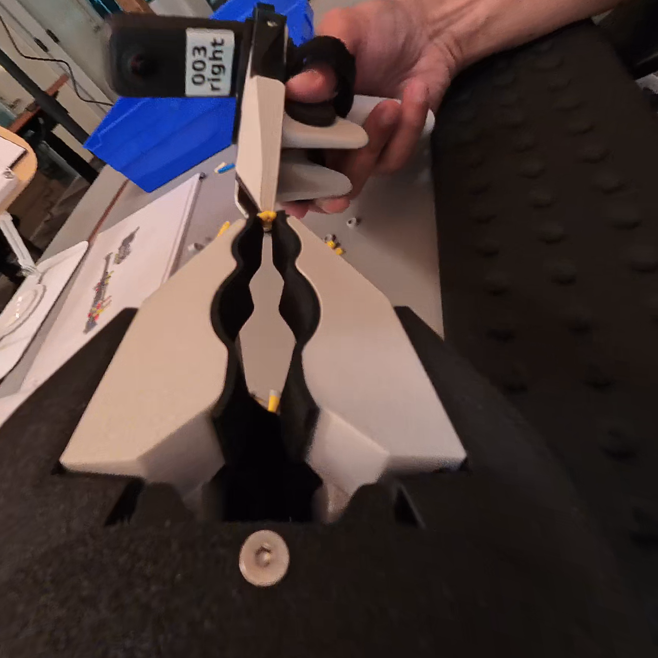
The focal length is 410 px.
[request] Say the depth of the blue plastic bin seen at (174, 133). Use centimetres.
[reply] Estimated at 45.0 cm.
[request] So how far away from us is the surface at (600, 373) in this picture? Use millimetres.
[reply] 152 mm.
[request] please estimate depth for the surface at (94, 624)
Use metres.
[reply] Depth: 0.046 m.
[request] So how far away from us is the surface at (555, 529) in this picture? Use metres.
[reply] Depth: 0.066 m.
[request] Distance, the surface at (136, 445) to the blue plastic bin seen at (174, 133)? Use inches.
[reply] Somewhere around 19.3 in.
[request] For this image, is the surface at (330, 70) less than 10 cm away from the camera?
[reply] No
